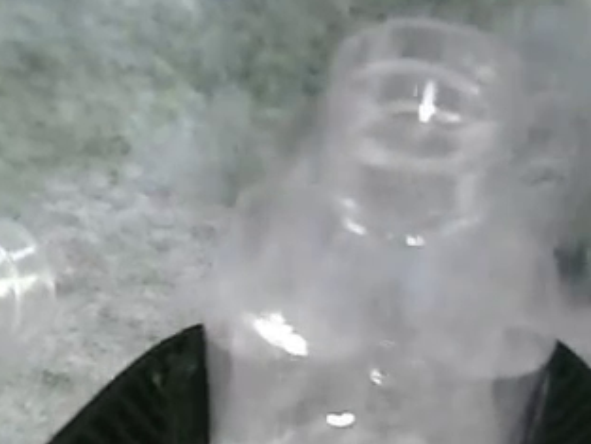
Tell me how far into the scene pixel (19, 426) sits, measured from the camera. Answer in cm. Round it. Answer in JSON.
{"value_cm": 17}
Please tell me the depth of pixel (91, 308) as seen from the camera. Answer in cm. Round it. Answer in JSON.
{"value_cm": 14}
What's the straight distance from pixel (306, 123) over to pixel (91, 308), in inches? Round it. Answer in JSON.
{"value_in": 2}
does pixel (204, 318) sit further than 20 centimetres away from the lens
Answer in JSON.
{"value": false}
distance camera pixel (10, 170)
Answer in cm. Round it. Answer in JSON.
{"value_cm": 12}
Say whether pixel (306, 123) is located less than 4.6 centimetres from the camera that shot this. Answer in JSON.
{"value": false}
